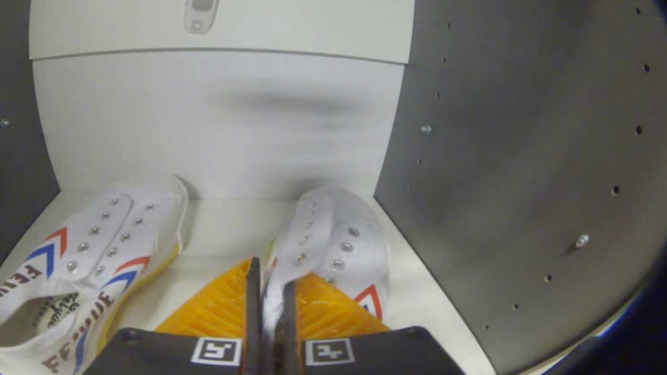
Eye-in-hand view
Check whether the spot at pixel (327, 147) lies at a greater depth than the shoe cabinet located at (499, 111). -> Yes
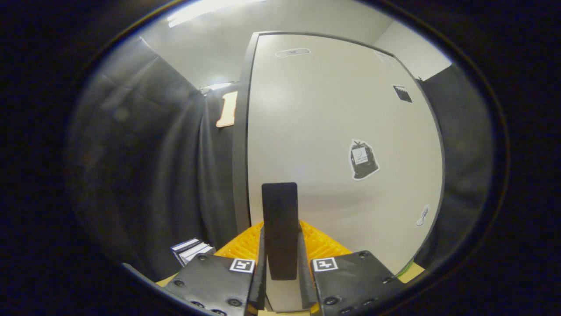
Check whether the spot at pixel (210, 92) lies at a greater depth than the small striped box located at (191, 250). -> Yes
